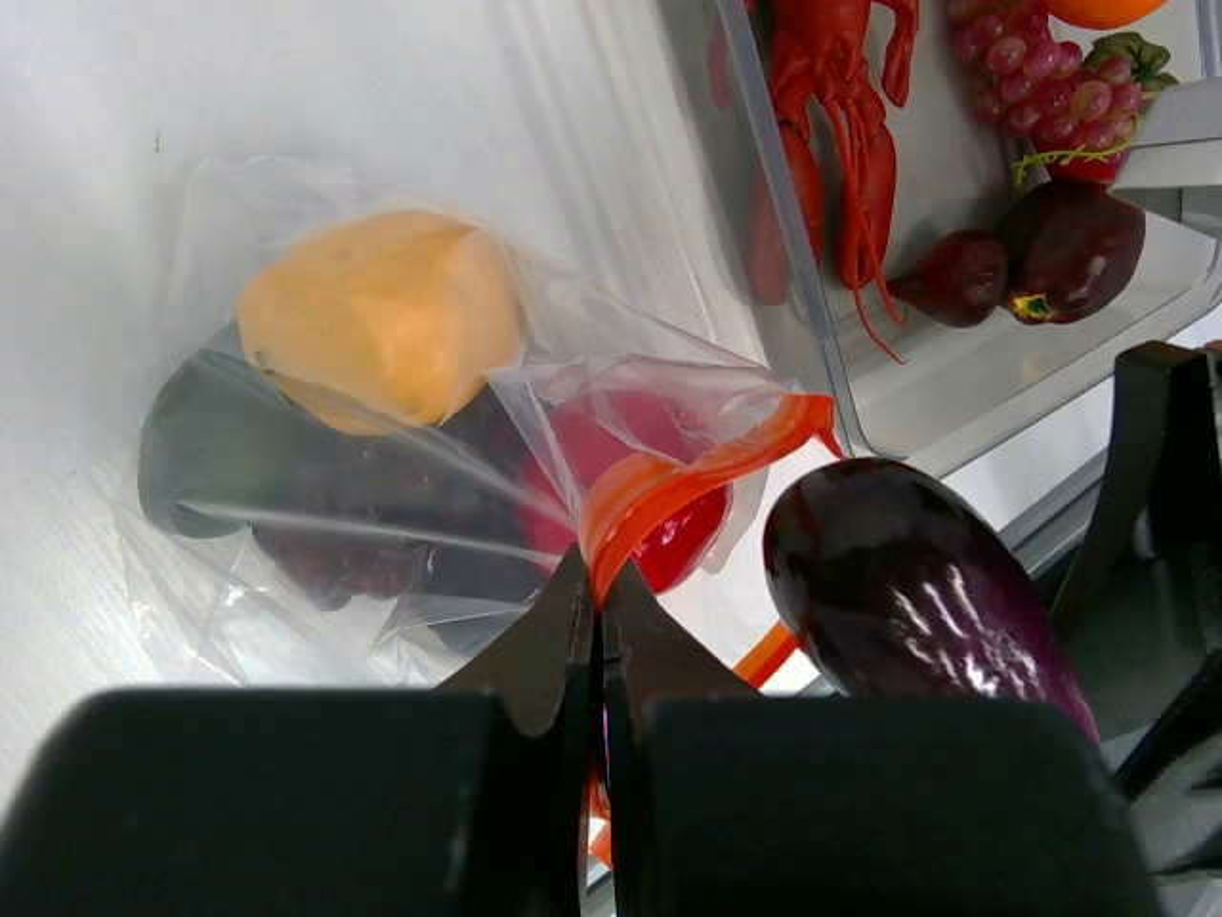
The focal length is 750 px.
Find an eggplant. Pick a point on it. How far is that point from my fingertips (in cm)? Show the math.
Where the fingertips would meet: pixel (604, 562), depth ≈ 14.9 cm
Eggplant: pixel (1072, 239), depth ≈ 40.6 cm
Forward = object depth − fingertip depth = 40.6 − 14.9 = 25.7 cm
Right of the fingertips ≈ 25.4 cm
Down from the fingertips ≈ -14.4 cm
Distance = √(forward² + right² + down²) = √(25.7² + 25.4² + (-14.4)²) = 38.9 cm
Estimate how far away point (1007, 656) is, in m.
0.134
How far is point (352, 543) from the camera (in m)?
0.309
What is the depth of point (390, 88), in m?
0.312
